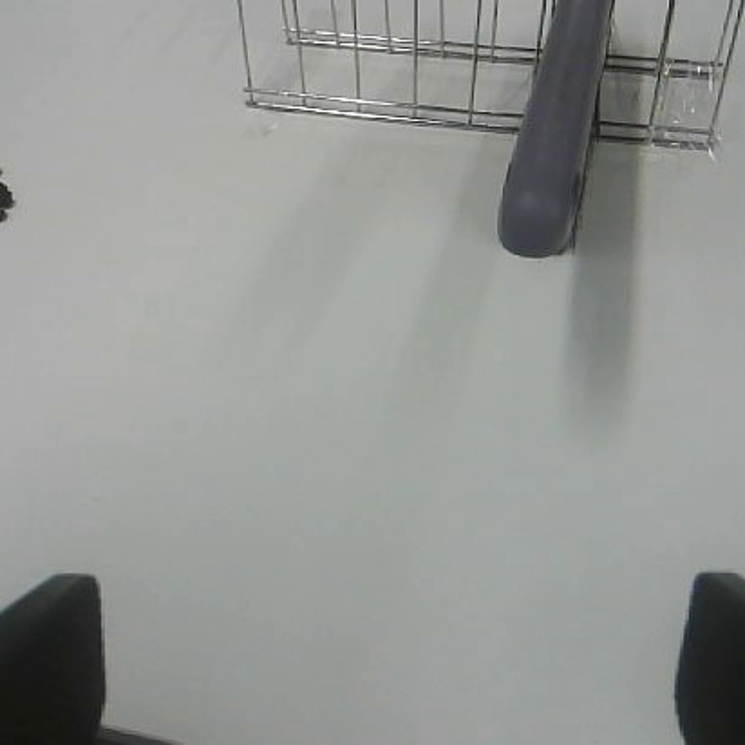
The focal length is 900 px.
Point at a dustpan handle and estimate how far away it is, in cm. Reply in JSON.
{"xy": [545, 176], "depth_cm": 32.7}
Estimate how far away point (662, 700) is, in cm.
34.1
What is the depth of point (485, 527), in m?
0.389
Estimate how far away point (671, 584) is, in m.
0.370
